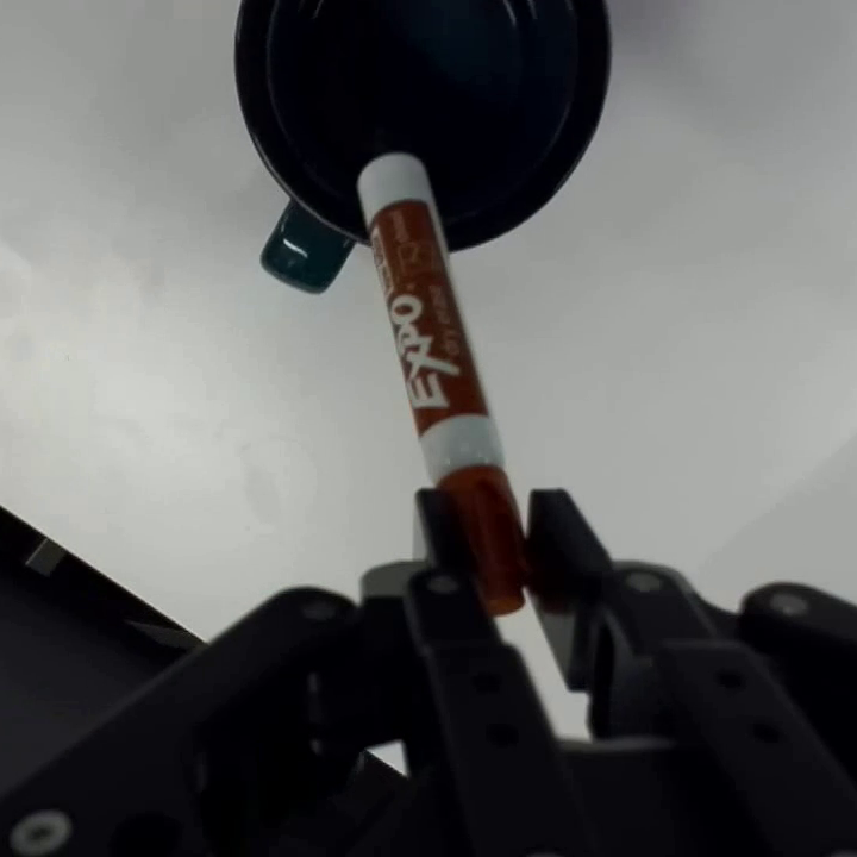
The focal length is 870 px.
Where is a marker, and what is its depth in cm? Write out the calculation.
Location: (429, 312)
Edge pixels: (407, 395), (478, 376)
Apparent size = sqrt((478 - 407)^2 + (395 - 376)^2) = 73 px
Real size ≈ 1.5 cm
Distance from the camera = focal length * real size / apparent size = 870 * 1.5 / 73 = 17.9 cm
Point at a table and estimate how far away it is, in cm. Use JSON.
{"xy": [74, 392], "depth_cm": 38.7}
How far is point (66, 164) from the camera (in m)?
0.345
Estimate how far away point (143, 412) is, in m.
0.390
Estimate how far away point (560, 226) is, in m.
0.348
